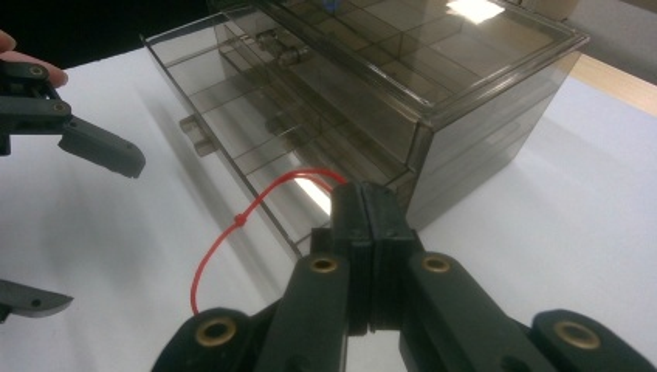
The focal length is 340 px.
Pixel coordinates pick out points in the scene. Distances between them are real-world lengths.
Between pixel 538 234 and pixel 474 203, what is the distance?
0.04 m

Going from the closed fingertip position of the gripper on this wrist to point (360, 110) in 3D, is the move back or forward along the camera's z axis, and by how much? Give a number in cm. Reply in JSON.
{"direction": "forward", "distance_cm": 6.4}

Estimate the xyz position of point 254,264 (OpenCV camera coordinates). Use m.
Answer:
(-0.046, 0.049, 0.211)

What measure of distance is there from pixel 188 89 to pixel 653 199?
0.38 meters

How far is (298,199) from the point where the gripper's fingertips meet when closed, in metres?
0.13

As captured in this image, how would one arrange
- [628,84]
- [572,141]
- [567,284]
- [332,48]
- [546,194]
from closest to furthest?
[332,48] → [567,284] → [546,194] → [572,141] → [628,84]

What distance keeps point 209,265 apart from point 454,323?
0.18 metres

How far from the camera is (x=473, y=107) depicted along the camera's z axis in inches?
5.81

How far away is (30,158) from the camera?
26.3 centimetres

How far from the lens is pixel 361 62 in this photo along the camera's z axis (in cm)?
16.8

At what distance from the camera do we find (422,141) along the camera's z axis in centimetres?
14.6

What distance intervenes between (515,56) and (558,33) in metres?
0.03

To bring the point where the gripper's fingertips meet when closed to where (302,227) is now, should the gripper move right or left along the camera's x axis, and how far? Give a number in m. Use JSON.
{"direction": "left", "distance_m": 0.026}

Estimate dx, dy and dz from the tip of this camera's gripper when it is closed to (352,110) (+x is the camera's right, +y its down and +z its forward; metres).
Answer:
(0.005, -0.047, 0.071)

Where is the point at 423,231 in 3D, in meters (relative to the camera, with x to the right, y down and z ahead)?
(0.064, 0.031, 0.225)

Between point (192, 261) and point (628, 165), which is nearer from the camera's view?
point (192, 261)

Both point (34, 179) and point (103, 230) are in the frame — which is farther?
point (34, 179)

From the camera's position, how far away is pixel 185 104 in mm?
225

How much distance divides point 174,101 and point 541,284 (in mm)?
321

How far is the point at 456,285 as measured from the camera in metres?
0.06

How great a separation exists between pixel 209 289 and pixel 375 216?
151 mm

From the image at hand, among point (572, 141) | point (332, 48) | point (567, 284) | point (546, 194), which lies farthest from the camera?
point (572, 141)

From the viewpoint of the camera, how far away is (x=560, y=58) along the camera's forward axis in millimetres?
177

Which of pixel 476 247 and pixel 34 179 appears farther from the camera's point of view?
pixel 34 179

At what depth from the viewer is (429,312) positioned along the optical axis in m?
0.06

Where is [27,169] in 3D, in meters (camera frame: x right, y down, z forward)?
(-0.231, -0.012, 0.257)

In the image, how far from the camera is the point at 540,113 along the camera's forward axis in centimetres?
22.5
